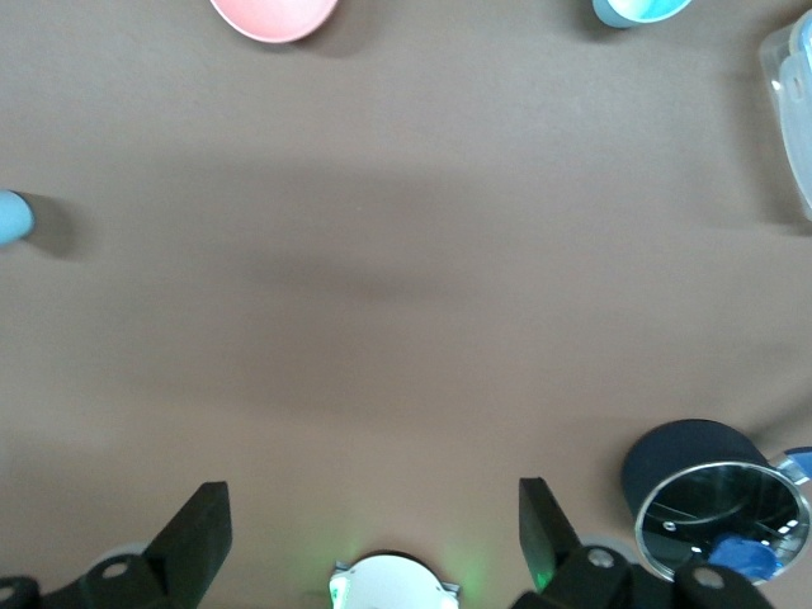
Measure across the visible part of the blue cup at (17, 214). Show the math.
Physical size ≈ 5.2 cm
Edge pixels: (17, 194), (17, 239)
Apparent size = 239 − 194 = 45 px
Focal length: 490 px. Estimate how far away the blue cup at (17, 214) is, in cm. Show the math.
Distance from the camera = focal length × physical size ÷ apparent size = 490 × 5.2 ÷ 45 = 56.6 cm
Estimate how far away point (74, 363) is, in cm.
65.8
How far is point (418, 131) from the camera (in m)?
0.50
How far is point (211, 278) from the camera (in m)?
0.59
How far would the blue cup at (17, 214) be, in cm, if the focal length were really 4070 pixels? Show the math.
Distance from the camera = focal length × physical size ÷ apparent size = 4070 × 5.2 ÷ 45 = 470.3 cm
